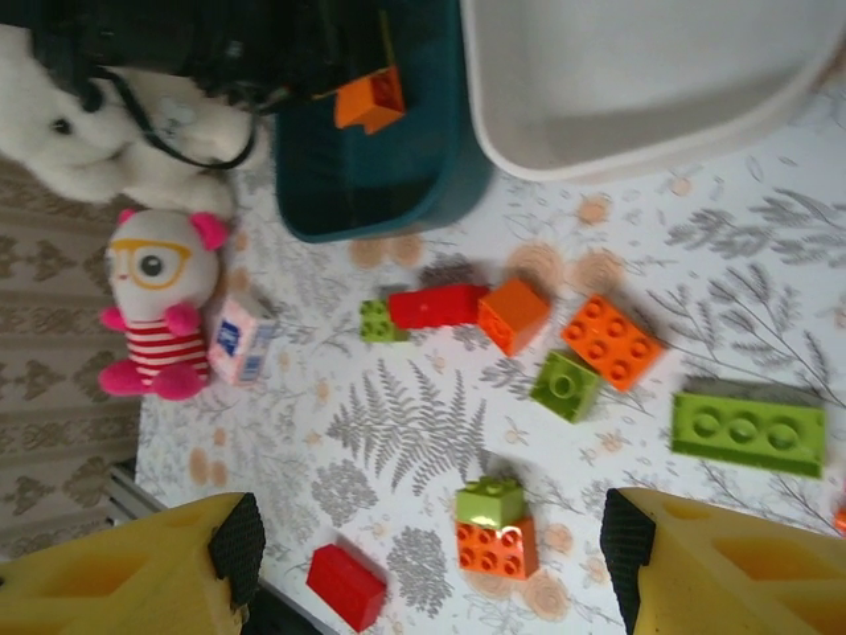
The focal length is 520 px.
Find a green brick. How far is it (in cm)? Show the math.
Position in the image: (776, 437)
Endpoints: (745, 465), (752, 402)
Size in pixels = √((752 − 745)² + (465 − 402)²) = 63 px
Actual size ≈ 3.1 cm
Depth = focal length × actual size ÷ size in pixels = 520 × 3.1 ÷ 63 = 25.6 cm
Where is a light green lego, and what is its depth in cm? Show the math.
Position in the image: (492, 503)
Endpoints: (456, 502), (524, 502)
Size in pixels = 524 − 456 = 68 px
Actual size ≈ 4.2 cm
Depth = focal length × actual size ÷ size in pixels = 520 × 4.2 ÷ 68 = 32.1 cm
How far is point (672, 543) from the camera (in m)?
0.070
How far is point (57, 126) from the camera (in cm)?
38.7
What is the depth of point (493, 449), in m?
0.342
